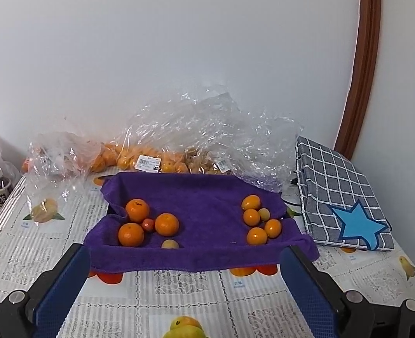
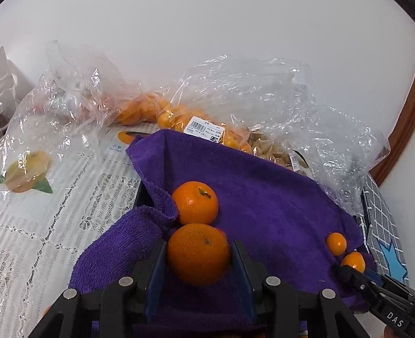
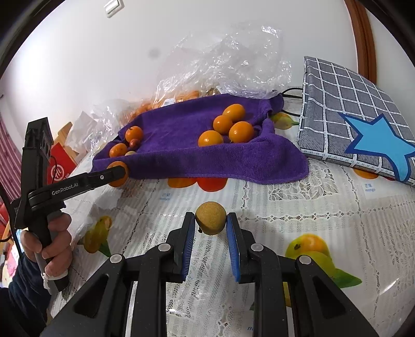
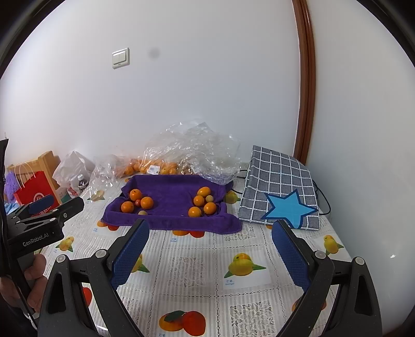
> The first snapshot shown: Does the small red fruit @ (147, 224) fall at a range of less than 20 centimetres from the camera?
No
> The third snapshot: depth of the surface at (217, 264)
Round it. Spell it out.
Twelve centimetres
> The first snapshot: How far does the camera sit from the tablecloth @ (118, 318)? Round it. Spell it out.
Twenty-five centimetres
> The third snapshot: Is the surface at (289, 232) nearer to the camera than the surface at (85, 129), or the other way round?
The surface at (289, 232)
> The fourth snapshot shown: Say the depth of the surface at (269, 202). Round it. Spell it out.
Forty-four centimetres
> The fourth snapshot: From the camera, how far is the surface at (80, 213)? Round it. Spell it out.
Forty-one centimetres
